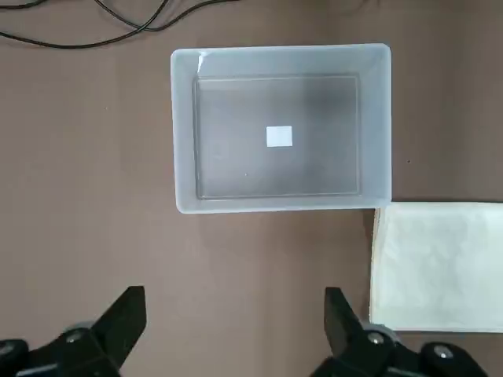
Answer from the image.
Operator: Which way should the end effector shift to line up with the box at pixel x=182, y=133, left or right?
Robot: Left, I think.
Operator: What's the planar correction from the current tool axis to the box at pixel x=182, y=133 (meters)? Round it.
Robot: Go 0.11 m to the left and 0.10 m up.
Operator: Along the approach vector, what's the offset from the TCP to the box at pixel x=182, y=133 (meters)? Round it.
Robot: About 0.33 m, forward only.
